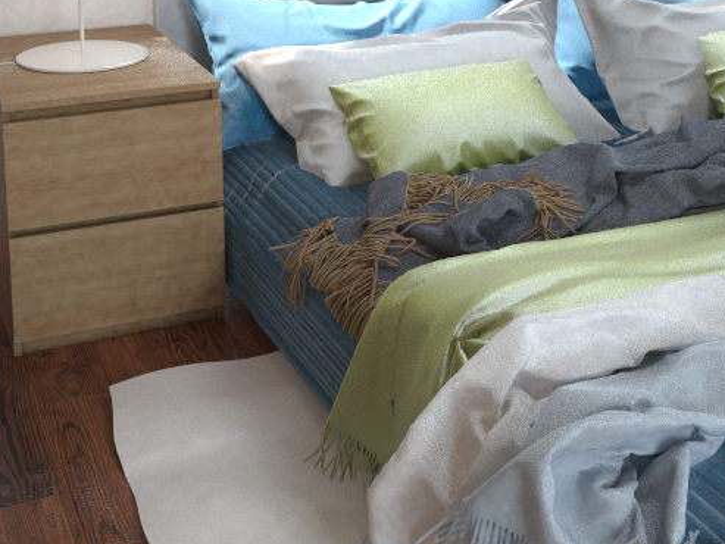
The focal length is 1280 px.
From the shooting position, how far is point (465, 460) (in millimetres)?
1729

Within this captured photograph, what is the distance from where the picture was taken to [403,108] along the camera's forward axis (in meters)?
2.61

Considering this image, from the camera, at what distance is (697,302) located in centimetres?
192

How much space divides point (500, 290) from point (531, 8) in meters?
1.29

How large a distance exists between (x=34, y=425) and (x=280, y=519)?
0.56m

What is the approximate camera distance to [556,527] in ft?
4.98

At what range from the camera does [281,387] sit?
2.49 m

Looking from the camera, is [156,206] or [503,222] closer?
[503,222]

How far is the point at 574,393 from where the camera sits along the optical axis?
165cm

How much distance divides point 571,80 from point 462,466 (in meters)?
1.67

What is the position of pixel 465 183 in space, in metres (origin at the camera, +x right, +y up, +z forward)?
(0.19, 0.16, 2.41)

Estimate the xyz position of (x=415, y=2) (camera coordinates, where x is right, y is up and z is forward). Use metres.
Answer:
(0.13, 0.65, 3.12)

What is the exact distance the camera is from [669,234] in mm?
2191

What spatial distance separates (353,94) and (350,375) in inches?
30.9

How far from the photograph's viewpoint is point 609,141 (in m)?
2.90

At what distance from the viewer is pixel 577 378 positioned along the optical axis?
5.77 feet

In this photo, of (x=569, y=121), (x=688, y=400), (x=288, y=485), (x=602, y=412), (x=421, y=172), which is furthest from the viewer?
(x=569, y=121)

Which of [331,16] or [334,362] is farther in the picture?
[331,16]

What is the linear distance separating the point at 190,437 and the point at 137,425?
11cm

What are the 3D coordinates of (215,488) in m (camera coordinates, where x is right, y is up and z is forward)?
(-0.23, -0.33, 2.17)

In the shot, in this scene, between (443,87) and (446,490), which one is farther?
(443,87)

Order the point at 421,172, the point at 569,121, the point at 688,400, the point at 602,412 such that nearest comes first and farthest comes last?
the point at 602,412
the point at 688,400
the point at 421,172
the point at 569,121

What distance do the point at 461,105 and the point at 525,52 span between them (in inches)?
14.2
